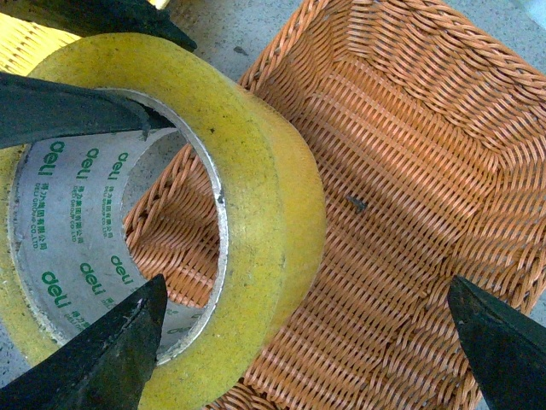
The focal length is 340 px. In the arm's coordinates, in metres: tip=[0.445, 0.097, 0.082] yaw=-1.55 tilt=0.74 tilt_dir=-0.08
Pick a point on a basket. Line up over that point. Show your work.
Basket: pixel (409, 213)
Where the gripper would land: (300, 285)
Offset right in the image: about 0.116 m
Offset up in the image: about 0.056 m
Image right, in the arm's axes = (cos(yaw), sin(yaw)) = (cos(-1.55), sin(-1.55)) = (0.021, -1.000)
Image up, in the arm's axes = (-sin(yaw), cos(yaw)) = (1.000, 0.021)
Move = offset right * image right + offset up * image up = 0.116 * (0.021, -1.000) + 0.056 * (1.000, 0.021) = (0.058, -0.115) m
Target = tip + move = (0.445, 0.097) + (0.058, -0.115) = (0.503, -0.018) m
Length of the move = sqrt(0.058^2 + (-0.115)^2) = 0.129 m
Lined up already (within 0.02 m)? 0.129 >= 0.02, so no
